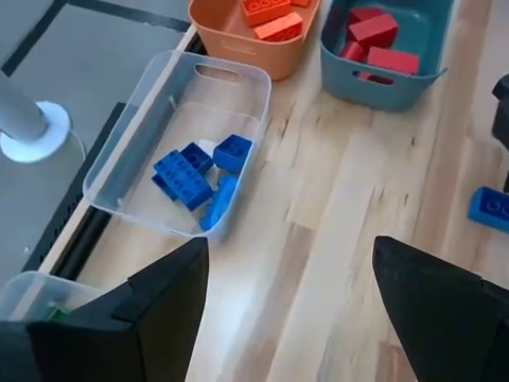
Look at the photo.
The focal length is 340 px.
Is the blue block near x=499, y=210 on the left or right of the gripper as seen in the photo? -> Right
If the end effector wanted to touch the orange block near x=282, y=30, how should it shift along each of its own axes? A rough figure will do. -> Right by 2cm / up by 11cm / forward by 41cm
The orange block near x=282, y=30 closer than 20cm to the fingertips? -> No
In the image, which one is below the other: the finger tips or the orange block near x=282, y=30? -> The finger tips
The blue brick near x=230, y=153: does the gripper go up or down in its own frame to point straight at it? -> Down
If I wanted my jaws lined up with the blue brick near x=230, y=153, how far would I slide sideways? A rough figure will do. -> Left by 4cm
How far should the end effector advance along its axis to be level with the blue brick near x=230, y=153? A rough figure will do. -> ~29cm
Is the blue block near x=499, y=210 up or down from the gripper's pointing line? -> Down
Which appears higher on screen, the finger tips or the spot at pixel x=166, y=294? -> The finger tips
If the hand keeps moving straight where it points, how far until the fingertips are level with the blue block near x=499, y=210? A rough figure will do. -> ~24cm
